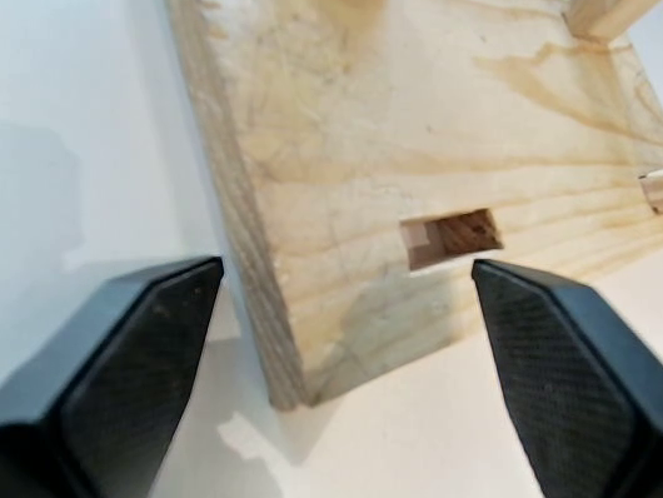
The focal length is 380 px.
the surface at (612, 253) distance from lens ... 6 inches.
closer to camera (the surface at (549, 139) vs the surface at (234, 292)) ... The surface at (234, 292).
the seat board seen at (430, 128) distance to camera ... 5 inches.
